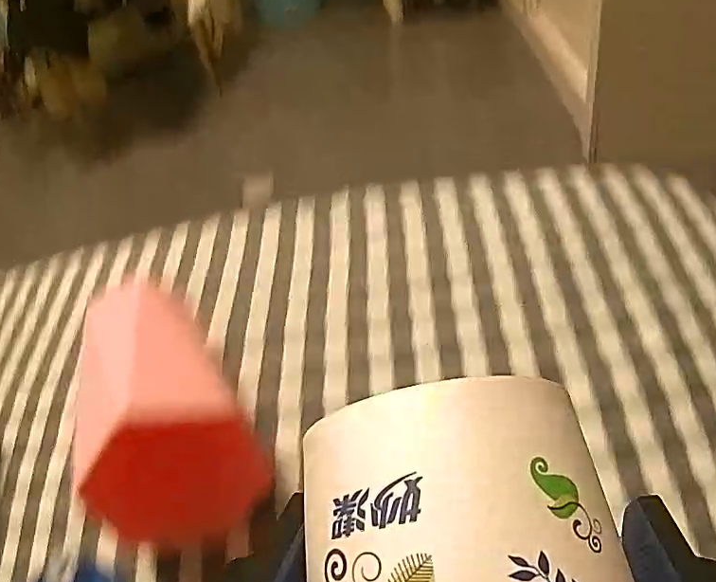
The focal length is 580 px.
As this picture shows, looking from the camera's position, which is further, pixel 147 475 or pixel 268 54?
pixel 268 54

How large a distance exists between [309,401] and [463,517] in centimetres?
15.6

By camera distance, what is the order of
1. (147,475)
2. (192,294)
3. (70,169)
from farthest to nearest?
(70,169) → (192,294) → (147,475)

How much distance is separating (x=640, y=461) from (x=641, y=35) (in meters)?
1.08

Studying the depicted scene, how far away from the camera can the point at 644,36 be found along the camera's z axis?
981 millimetres

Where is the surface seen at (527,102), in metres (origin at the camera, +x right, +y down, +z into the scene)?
(0.425, -0.504, 1.441)

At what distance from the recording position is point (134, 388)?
0.17m

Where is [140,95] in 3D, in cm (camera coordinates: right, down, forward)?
(-84.3, -74.1, 202.5)

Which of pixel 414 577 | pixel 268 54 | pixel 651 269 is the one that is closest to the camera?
pixel 414 577

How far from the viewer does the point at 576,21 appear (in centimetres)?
129.7

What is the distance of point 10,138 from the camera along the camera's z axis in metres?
2.13

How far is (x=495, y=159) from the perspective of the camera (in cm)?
126.3

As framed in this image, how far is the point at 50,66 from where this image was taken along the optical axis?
1595 millimetres

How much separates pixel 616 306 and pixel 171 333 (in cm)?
18.2

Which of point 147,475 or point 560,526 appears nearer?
point 560,526

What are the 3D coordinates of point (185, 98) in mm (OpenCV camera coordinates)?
(-611, -661, 1879)

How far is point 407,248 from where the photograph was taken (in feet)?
0.94

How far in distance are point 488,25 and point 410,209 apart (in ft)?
6.23

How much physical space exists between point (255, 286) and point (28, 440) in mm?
138

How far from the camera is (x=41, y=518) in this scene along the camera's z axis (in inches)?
8.40

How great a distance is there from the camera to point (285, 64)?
1910 millimetres

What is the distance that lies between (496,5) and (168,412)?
7.616ft

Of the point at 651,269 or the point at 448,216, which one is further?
the point at 448,216
